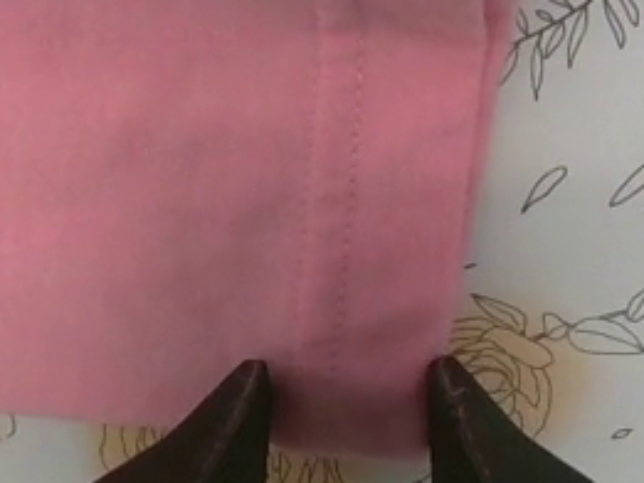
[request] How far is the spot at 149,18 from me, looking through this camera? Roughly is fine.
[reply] Somewhere near 13 cm.
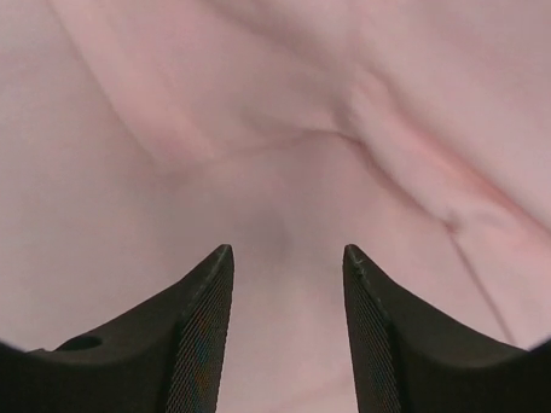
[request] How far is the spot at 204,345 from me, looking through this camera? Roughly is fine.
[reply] Somewhere near 10 cm.
